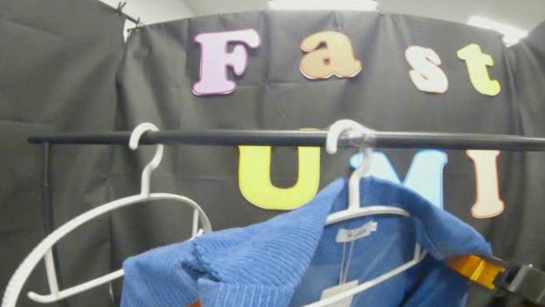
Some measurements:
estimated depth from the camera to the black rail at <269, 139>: 11.1 inches
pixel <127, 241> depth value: 35.6 inches
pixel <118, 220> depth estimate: 36.2 inches
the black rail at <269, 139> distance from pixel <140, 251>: 35.3 inches
